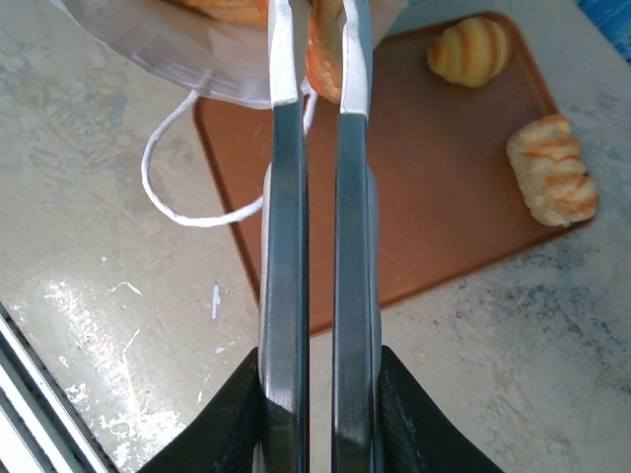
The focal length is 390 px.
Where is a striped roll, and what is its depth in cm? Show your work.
Position in the image: (471, 49)
Opposite edges: (451, 26), (489, 80)
Apparent size = √((489 − 451)² + (80 − 26)²) = 66 px
Real size ≈ 6.9 cm
Depth = focal length × real size / apparent size = 390 × 6.9 / 66 = 40.8 cm
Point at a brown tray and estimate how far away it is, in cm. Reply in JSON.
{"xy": [444, 207], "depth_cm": 40.3}
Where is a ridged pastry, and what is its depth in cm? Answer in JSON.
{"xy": [552, 168], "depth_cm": 37.9}
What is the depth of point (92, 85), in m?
0.386
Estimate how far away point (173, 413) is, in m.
0.343
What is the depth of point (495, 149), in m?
0.421
